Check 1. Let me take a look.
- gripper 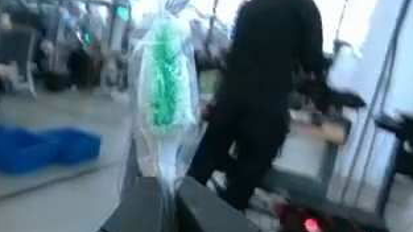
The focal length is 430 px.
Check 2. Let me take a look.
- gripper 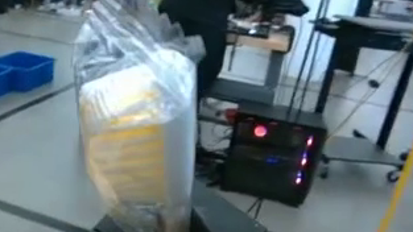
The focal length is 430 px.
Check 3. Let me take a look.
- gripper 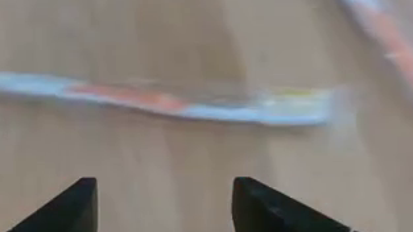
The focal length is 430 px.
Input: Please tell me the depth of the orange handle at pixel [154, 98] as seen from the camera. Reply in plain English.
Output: I'd estimate 21 cm.
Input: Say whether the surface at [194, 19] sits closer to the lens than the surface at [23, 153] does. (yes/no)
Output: No.
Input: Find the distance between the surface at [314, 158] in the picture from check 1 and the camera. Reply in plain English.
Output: I'd estimate 284 cm.
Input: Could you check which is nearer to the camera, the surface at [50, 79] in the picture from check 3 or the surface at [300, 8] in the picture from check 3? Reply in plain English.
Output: The nearer one is the surface at [50, 79] in the picture from check 3.
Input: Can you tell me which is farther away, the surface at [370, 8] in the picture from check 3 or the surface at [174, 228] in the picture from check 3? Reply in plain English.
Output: The surface at [370, 8] in the picture from check 3 is deeper.
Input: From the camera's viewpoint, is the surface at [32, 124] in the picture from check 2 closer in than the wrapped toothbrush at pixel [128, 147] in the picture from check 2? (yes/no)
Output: No.
